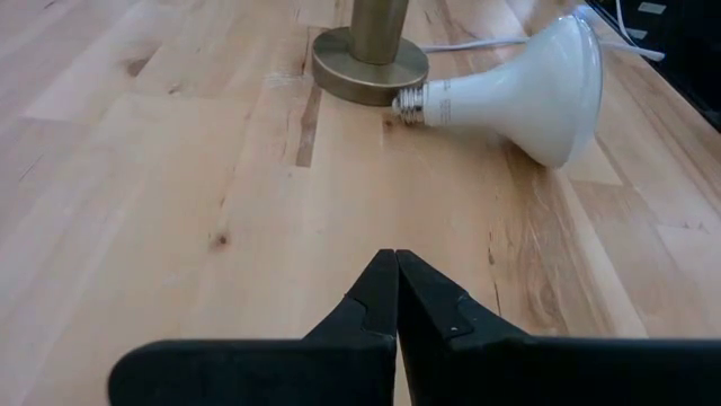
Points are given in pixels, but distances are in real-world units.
Euclidean distance point (354, 49) to point (518, 87): 0.129 m.
depth to point (656, 271): 0.218 m.
true distance point (656, 271) to point (124, 288): 0.289 m.
lens-to-point (518, 87) distance: 0.223 m.
point (354, 49) z-depth: 0.283 m.
3D distance between point (174, 108) and point (227, 105): 0.034 m.
point (227, 105) distance from lens: 0.256 m.
